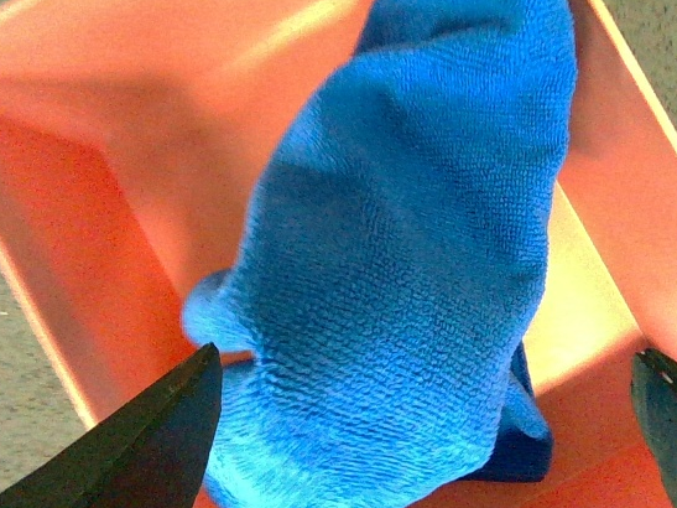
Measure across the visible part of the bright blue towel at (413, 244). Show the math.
True span ~ 10.7 cm
Edges: (244, 233), (546, 254)
Span in pixels = sqrt((546 - 244)**2 + (254 - 233)**2) = 303 px
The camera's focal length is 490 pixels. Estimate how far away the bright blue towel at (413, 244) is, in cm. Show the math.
Distance = focal length * true span / span in pixels = 490 * 10.7 / 303 = 17.3 cm
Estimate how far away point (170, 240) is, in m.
0.298
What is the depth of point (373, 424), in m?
0.143
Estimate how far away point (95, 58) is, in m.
0.241
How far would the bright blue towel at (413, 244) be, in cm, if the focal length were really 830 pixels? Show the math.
Distance = focal length * true span / span in pixels = 830 * 10.7 / 303 = 29.3 cm
